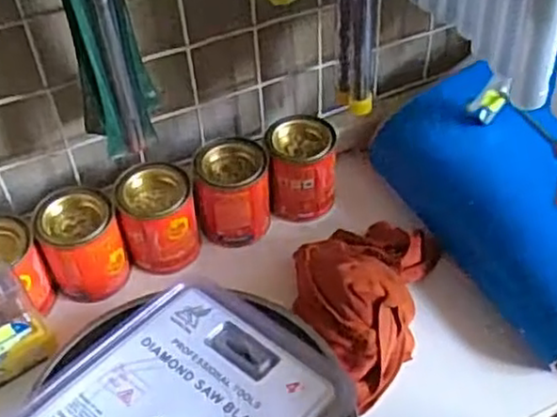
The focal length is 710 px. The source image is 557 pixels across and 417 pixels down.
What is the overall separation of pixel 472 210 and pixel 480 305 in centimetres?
7.1

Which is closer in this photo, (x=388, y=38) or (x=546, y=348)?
(x=546, y=348)

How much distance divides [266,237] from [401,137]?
13.7 centimetres

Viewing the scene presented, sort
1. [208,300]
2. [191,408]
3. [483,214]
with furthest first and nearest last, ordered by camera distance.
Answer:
[483,214] → [208,300] → [191,408]

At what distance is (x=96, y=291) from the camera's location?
515 mm

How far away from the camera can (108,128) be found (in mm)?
456

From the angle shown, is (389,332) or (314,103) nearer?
(389,332)

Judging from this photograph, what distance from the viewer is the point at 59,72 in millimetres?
499

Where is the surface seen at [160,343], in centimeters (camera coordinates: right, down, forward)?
(-7.2, 8.3, 43.3)

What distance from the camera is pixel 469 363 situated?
1.572 feet

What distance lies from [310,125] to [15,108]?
0.709ft

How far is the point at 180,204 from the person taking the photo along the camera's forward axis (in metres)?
0.511

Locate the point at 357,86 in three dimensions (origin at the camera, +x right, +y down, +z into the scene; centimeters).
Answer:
(6.0, -9.3, 54.7)

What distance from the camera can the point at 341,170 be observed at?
0.623 m

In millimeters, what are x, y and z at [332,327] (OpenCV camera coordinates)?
(36, 80, 472)

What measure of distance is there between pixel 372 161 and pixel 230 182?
13.5 centimetres

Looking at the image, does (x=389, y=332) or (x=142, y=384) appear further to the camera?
(x=389, y=332)

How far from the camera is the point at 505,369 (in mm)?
469

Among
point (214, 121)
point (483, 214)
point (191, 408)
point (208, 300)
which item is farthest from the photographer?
point (214, 121)

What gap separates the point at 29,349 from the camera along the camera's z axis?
47.7 cm

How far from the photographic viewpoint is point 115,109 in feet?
1.475

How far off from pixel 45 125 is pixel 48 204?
69mm

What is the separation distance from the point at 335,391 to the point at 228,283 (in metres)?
0.191
